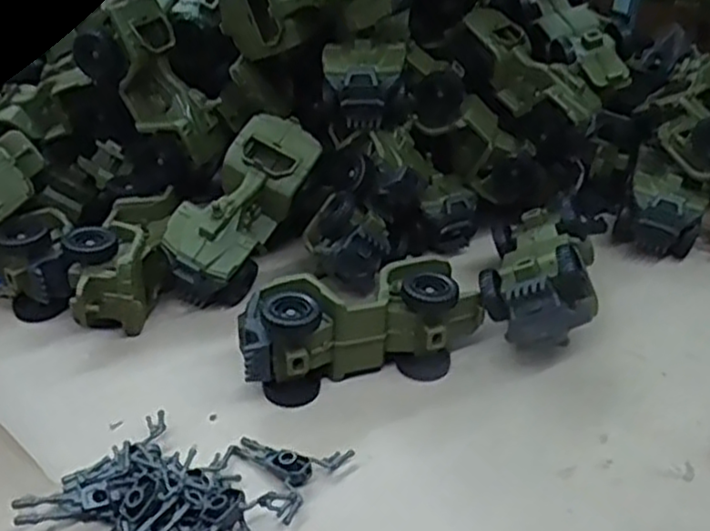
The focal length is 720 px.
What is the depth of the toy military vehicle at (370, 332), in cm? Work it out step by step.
Opposite edges: (240, 350), (483, 305)
Actual span ≈ 19.8 cm
Span in the image = √((483 − 240)² + (350 − 305)²) = 247 px
Distance = focal length × actual span / span in the image = 720 × 19.8 / 247 = 57.7 cm
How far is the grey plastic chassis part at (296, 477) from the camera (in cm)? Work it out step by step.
Opposite edges: (233, 453), (354, 453)
Actual span ≈ 8.3 cm
Span in the image = 354 − 233 = 121 px
Distance = focal length × actual span / span in the image = 720 × 8.3 / 121 = 49.4 cm
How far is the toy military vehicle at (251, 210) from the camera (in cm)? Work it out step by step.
Opposite edges: (292, 119), (195, 303)
Actual span ≈ 19.7 cm
Span in the image = √((292 − 195)² + (303 − 119)²) = 208 px
Distance = focal length × actual span / span in the image = 720 × 19.7 / 208 = 68.2 cm
